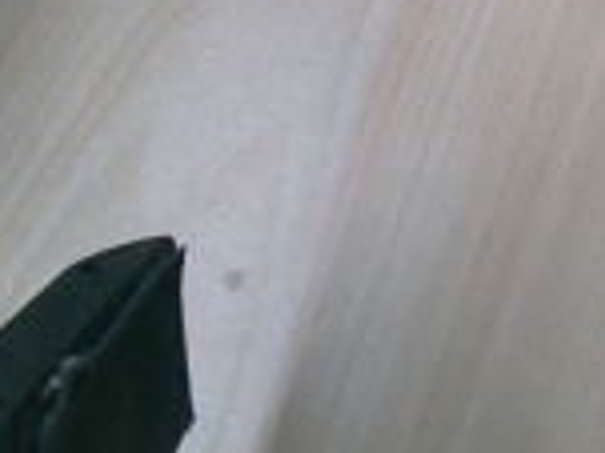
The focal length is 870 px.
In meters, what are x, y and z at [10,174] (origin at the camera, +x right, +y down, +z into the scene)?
(-0.050, -0.009, 0.158)

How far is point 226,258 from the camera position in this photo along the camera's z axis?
15.1 cm

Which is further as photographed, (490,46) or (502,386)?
(490,46)

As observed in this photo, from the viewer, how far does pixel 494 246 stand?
14.9 cm

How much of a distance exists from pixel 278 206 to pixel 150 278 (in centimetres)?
6.5

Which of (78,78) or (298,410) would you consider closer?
(298,410)

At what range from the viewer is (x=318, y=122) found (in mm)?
158

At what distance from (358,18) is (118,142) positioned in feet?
0.163

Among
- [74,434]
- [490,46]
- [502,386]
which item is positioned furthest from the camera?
[490,46]

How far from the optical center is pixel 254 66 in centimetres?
16.3

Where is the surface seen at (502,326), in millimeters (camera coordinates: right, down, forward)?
(34, 17, 144)

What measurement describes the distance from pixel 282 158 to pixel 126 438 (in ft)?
0.267

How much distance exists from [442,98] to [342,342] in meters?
0.049

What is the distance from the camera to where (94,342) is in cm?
7.9

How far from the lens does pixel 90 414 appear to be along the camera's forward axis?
0.246ft

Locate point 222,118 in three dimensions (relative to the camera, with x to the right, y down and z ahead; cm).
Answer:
(-1.4, -1.9, 16.0)

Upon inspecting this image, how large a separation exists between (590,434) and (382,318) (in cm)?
3.9

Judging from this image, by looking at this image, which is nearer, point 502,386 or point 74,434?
point 74,434

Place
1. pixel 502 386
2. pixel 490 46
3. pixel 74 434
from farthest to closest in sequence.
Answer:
pixel 490 46, pixel 502 386, pixel 74 434

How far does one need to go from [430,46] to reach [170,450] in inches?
3.81

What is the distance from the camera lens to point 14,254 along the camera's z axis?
6.05 inches

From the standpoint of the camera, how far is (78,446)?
0.239 feet

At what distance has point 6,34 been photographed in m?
0.167
